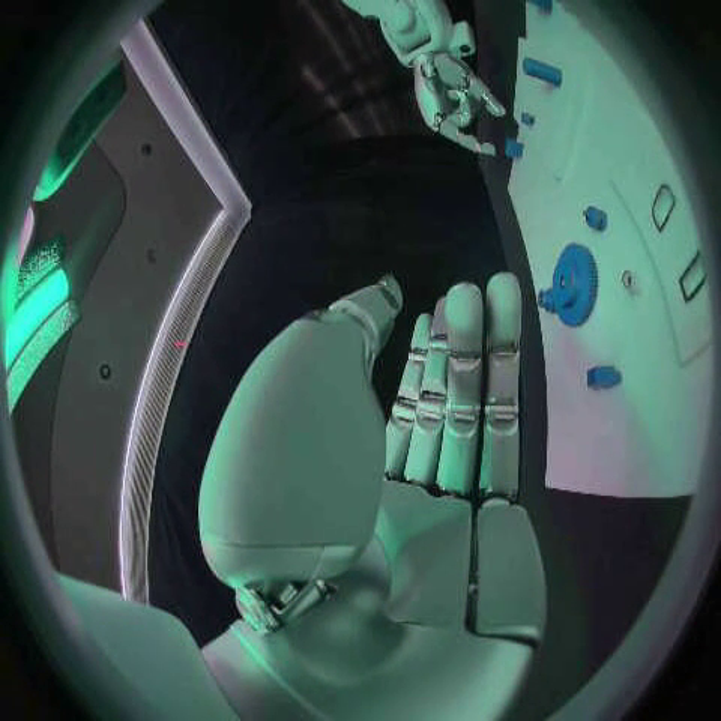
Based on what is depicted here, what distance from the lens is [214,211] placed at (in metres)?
1.103

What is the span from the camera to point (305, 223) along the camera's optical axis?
113.7 centimetres

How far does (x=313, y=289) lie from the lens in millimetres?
952

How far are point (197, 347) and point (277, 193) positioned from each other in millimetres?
1161

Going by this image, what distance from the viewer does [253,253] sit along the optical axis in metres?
1.182

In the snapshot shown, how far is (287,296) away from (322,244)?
30.2cm

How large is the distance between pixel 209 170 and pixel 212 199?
17.7 cm

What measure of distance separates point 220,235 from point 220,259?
154 millimetres

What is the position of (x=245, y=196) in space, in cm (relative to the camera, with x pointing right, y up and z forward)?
(-96.7, 108.8, 129.7)

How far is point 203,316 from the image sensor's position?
1.100 metres

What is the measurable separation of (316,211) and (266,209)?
536 mm

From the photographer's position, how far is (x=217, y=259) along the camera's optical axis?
118.6 centimetres

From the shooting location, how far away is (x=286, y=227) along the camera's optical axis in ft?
3.866

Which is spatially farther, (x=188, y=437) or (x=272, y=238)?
(x=272, y=238)

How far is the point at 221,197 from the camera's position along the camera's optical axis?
1119 millimetres

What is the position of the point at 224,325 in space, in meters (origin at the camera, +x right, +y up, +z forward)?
(-0.811, 0.173, 1.026)

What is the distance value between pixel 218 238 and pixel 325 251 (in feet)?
3.016

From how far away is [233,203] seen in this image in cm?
123.0

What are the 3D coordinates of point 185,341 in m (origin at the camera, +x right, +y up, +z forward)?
(-1.130, 0.105, 1.006)
